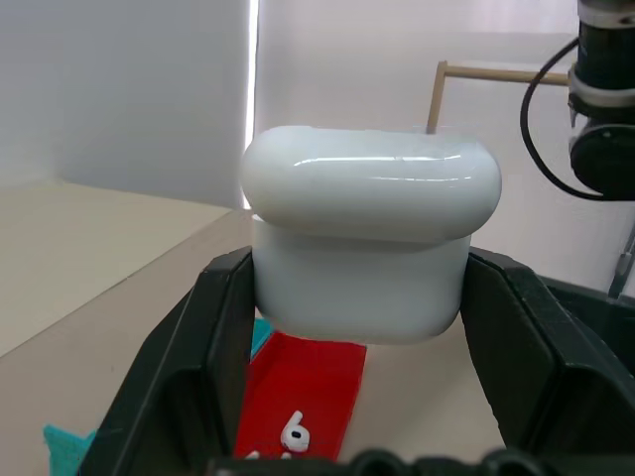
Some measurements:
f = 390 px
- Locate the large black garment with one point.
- no large black garment in view
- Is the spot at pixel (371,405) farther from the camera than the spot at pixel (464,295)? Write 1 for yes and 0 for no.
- 1
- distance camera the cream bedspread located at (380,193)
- cream bedspread not found
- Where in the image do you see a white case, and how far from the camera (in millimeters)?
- (370,233), 78 millimeters
